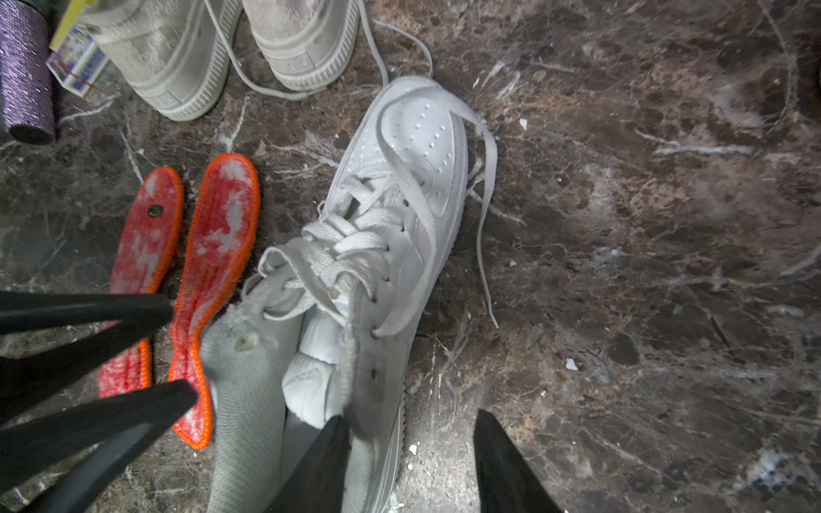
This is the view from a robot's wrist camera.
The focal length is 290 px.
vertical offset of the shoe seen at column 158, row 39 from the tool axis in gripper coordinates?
up 13.8 centimetres
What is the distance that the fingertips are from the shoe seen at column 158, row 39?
34.4 centimetres
